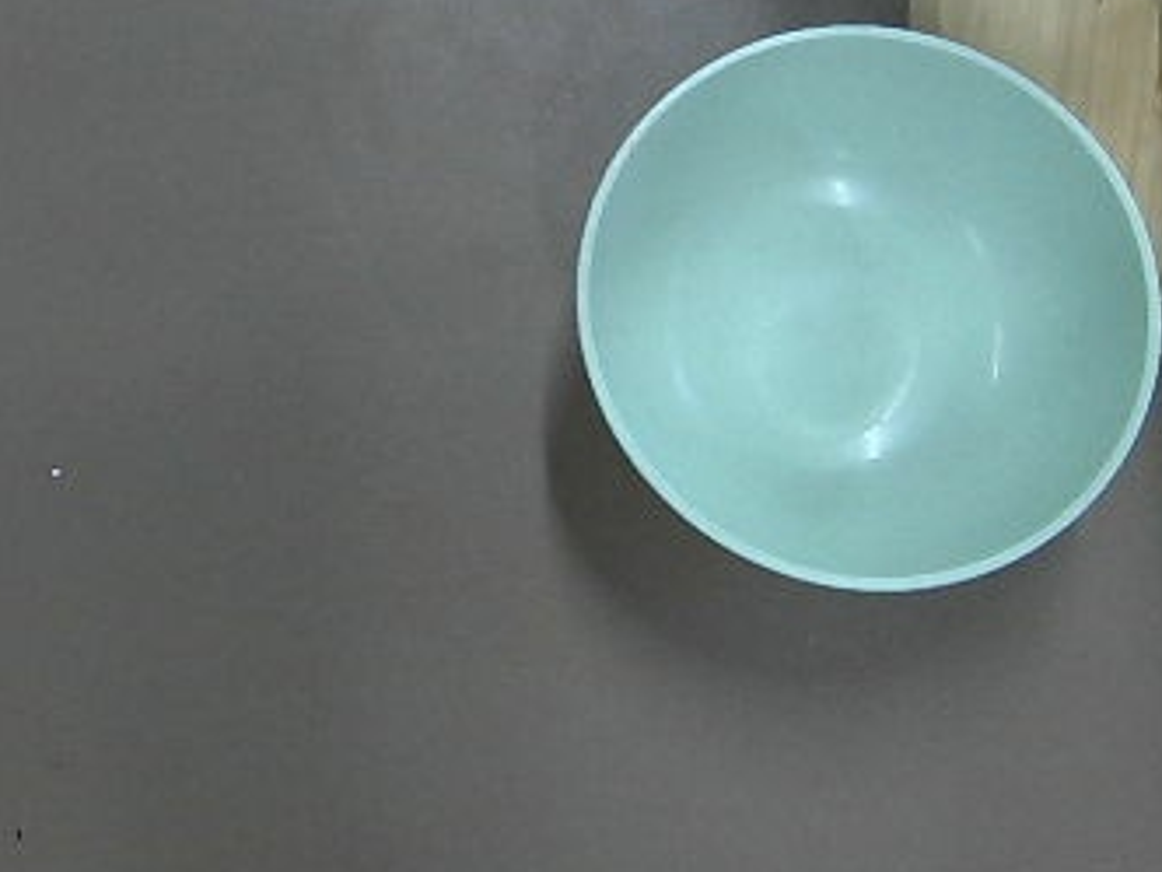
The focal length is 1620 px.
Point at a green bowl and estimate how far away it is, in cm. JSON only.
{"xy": [866, 274], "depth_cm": 42.2}
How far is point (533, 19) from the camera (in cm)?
45.4
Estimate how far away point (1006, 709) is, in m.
0.41
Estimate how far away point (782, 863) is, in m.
0.41
